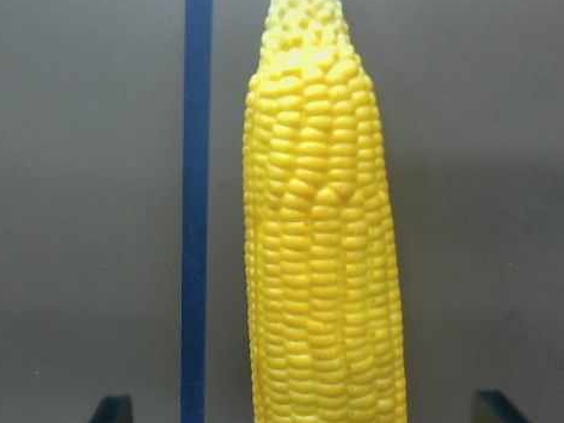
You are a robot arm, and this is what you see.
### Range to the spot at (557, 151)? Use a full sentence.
The spot at (557, 151) lies at roughly 18.3 cm from the camera.

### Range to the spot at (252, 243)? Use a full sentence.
The spot at (252, 243) lies at roughly 16.8 cm from the camera.

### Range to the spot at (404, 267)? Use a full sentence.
The spot at (404, 267) lies at roughly 19.8 cm from the camera.

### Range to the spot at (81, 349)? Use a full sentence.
The spot at (81, 349) lies at roughly 22.5 cm from the camera.

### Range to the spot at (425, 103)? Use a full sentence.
The spot at (425, 103) lies at roughly 18.6 cm from the camera.

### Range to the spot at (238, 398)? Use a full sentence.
The spot at (238, 398) lies at roughly 21.9 cm from the camera.

